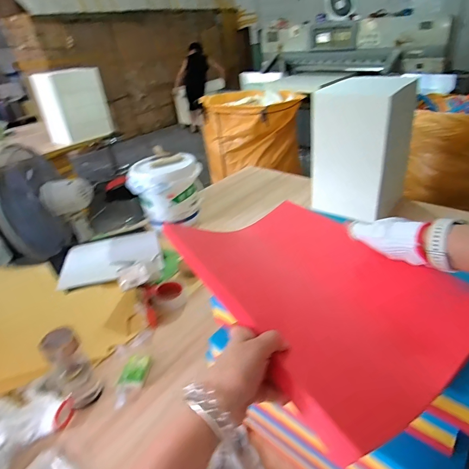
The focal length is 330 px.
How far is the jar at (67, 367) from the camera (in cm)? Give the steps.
Opposite edges: (49, 331), (89, 405)
True size ≈ 18.2 cm
Size in the image = sqrt((89 - 49)^2 + (405 - 331)^2) = 84 px
Depth = focal length * true size / size in the image = 330 * 18.2 / 84 = 71.5 cm
